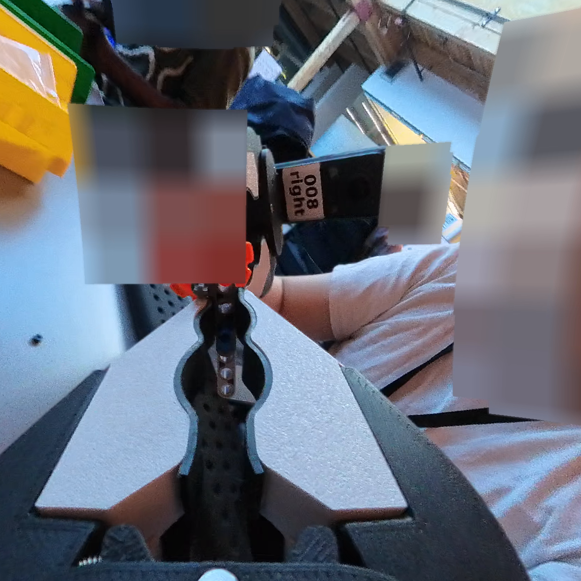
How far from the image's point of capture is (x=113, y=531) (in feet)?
0.171

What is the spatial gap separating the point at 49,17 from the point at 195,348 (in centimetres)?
91.0

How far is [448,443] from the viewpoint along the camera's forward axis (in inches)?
15.72

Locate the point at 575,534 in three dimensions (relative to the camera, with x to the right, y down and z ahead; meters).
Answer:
(0.193, 0.174, 0.284)

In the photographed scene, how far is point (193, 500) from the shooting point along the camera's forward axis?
27.7 centimetres

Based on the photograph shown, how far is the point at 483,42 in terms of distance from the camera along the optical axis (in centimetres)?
539.7

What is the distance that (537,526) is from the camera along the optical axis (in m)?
0.297

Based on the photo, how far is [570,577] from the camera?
25.7 centimetres

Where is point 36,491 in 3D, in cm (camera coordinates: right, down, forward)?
(-4.5, 3.6, 5.6)

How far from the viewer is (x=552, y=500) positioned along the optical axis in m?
0.309

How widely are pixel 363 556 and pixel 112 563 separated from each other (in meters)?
0.037

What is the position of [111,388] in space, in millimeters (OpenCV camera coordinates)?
(-43, 24, 81)

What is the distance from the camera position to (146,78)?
3.417 feet

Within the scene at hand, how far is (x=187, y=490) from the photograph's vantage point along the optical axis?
6.5 cm

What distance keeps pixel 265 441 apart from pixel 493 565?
4.0cm
